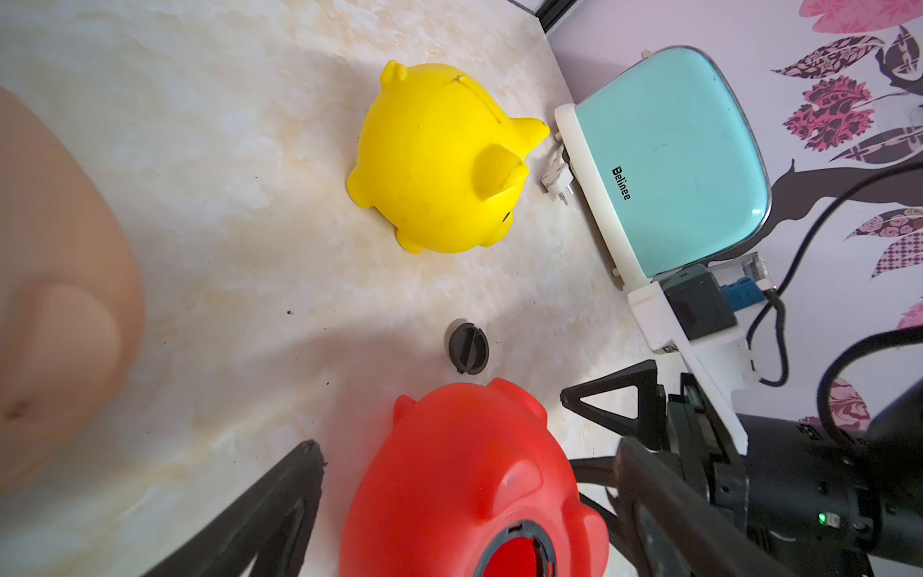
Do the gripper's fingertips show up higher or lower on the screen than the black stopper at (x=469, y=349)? lower
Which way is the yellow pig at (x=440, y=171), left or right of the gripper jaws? left
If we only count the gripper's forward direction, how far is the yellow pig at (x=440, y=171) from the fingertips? 0.128 m
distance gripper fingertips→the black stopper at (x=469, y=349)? 0.160 m
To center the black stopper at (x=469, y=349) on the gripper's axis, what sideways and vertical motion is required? right 0.004 m; down 0.076 m
